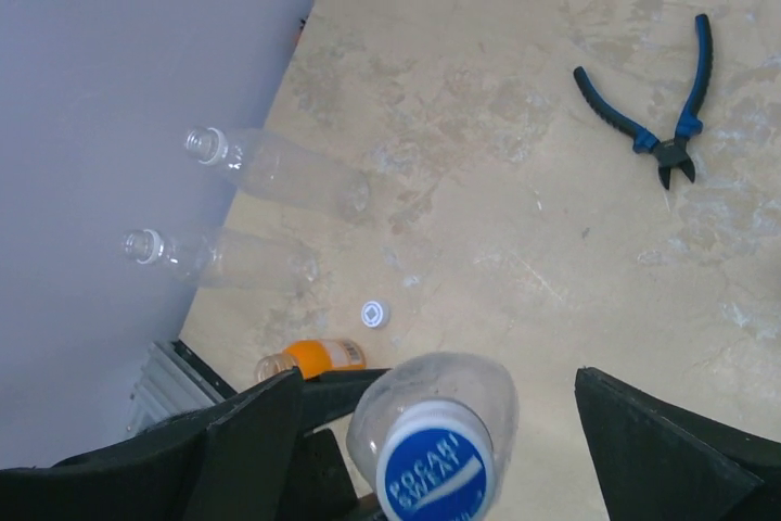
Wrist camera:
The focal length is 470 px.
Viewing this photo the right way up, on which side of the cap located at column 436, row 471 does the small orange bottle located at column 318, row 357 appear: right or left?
left
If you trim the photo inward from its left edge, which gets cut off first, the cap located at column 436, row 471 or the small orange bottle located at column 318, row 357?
the small orange bottle
